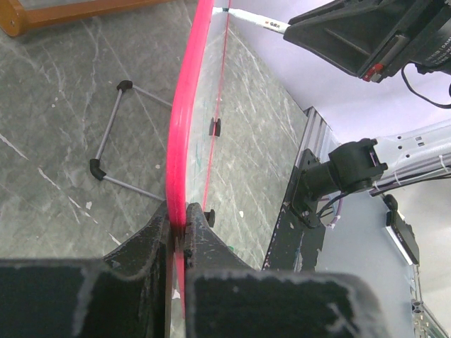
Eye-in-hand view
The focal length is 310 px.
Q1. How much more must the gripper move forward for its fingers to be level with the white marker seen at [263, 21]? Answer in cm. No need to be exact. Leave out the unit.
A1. 22

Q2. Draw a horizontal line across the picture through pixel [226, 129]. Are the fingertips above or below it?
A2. below

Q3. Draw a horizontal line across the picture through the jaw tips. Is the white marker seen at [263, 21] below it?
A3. no

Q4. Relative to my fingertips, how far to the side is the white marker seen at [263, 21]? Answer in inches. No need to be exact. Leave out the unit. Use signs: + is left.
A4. -3

